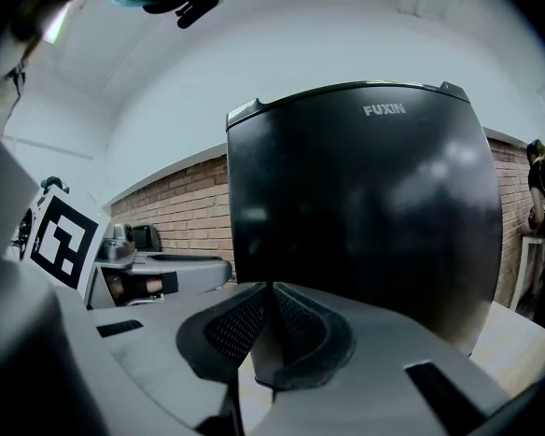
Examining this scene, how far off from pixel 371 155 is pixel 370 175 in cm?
2.1

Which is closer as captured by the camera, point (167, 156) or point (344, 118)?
point (344, 118)

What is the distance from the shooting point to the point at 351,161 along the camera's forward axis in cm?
12.6

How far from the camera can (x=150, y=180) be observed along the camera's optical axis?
0.827m

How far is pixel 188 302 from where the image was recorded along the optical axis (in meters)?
0.068

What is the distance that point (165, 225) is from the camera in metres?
0.873

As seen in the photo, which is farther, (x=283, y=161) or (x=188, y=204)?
(x=188, y=204)

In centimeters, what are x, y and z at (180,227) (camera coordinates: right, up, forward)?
(-59.8, -6.4, 82.4)

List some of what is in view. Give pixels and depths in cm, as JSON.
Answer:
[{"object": "fridge door", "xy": [362, 213], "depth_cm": 12.6}]

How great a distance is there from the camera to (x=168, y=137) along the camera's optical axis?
0.702 metres

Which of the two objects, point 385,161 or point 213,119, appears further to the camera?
point 213,119

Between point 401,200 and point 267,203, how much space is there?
5.58 inches

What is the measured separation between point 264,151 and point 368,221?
0.448 feet

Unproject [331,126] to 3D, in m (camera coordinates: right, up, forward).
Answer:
(0.064, 0.098, 0.130)

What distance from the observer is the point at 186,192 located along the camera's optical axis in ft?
2.678

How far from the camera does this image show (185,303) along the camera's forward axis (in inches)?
2.62

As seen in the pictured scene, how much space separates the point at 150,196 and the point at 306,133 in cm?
132.3

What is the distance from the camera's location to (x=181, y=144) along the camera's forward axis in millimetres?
661
